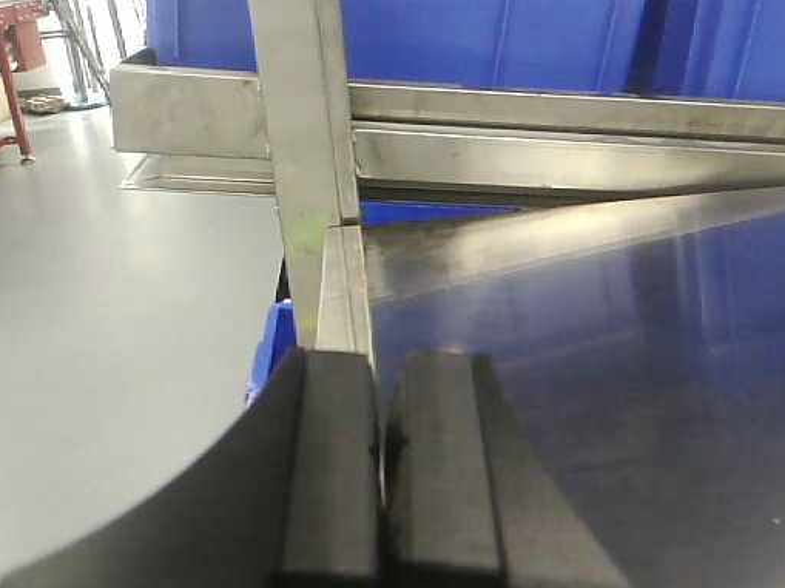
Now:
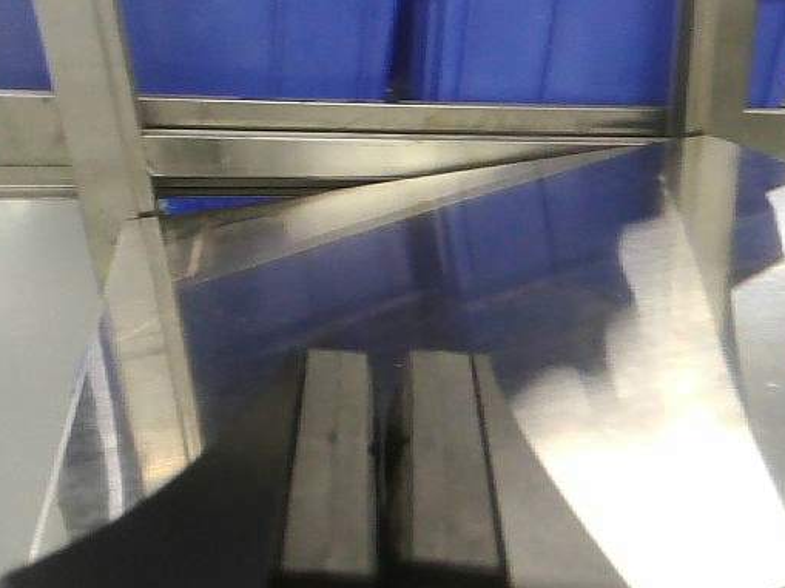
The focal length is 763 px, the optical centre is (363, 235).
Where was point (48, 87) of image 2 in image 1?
[250, 67]
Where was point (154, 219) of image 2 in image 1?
[358, 229]
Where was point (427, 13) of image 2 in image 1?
out of view
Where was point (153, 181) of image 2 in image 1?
[359, 183]
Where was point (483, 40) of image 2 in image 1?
[773, 22]
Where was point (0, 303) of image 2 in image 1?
[161, 272]
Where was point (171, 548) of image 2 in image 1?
on the gripper
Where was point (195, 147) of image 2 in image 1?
[410, 145]
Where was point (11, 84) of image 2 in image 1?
[206, 62]
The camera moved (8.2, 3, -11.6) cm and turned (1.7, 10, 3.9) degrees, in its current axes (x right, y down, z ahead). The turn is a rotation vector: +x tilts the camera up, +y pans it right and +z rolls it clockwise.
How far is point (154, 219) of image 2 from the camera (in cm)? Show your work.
In image 1: (358, 229)
Lens distortion: small
With the camera's turn undone = (358, 229) rotated by (-1.7, -10, -3.9) degrees = (224, 257)
Parallax in x = 224 - 154 = 70 px
Pixels from centre = 224 - 363 = -139 px
Depth = (focal length * move right - pixels from centre * move ahead) / parallax = (763 * 8.2 - (-139) * (-11.6)) / 70 = (6256.6 - 1612.4) / 70 = 4644.2 / 70 = 66.3 cm
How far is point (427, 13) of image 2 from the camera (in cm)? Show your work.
In image 1: out of view, so can't triangulate
Depth ~ 80.5 cm
